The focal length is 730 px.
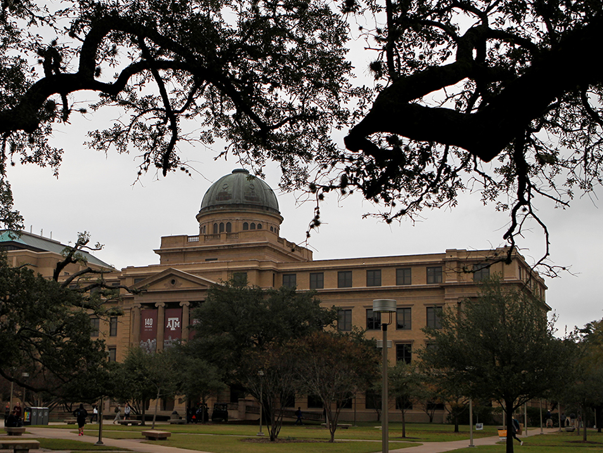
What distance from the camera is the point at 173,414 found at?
66702 mm

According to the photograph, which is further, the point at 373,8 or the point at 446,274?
the point at 446,274

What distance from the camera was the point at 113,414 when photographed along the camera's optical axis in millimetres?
74568

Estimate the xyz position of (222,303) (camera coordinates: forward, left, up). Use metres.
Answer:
(66.57, 7.29, -7.06)

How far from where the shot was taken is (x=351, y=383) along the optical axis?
4124 cm

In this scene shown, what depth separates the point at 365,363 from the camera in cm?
4974

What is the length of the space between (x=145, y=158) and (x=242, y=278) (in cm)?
5936

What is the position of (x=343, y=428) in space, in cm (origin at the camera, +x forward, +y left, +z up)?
(5699, -326, -1573)

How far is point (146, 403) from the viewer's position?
58.5m

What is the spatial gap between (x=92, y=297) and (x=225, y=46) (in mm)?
25386

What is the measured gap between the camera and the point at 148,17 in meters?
10.1

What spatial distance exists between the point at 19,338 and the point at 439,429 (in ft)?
130

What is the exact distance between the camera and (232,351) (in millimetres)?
63961

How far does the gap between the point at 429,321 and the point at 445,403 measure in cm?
1513

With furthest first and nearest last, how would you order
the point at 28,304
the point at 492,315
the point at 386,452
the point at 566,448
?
the point at 566,448, the point at 492,315, the point at 28,304, the point at 386,452

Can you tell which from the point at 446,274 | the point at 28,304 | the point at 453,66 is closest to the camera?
the point at 453,66

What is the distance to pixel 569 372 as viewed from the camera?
98.6 feet

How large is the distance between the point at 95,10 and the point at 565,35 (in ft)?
19.6

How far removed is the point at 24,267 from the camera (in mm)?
26375

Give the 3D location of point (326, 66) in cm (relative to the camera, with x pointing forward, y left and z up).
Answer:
(1141, -36, 243)

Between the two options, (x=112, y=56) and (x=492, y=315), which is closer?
(x=112, y=56)

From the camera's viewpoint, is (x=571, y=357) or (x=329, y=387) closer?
(x=571, y=357)

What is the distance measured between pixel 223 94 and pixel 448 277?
70976 mm
